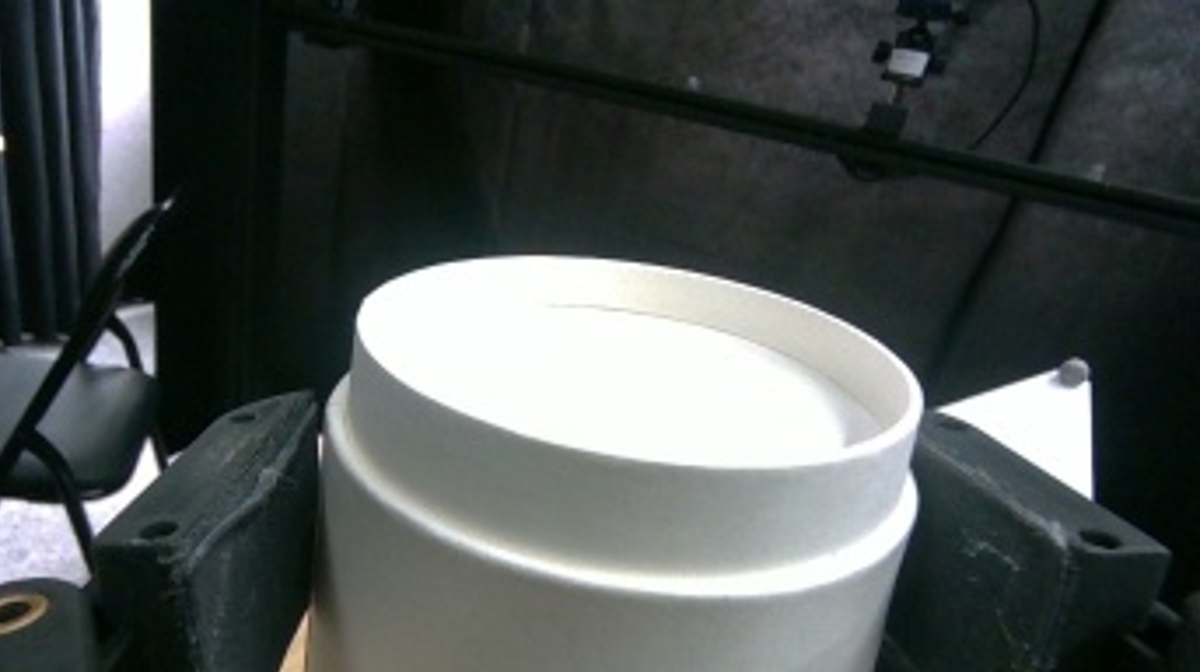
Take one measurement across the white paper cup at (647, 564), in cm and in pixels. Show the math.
Real span ≈ 5.7 cm
Opposite edges: (327, 539), (888, 584)
Apparent span = √((888 - 327)² + (584 - 539)²) = 563 px
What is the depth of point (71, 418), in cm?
108.9
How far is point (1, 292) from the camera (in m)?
2.036
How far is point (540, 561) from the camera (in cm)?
6.5
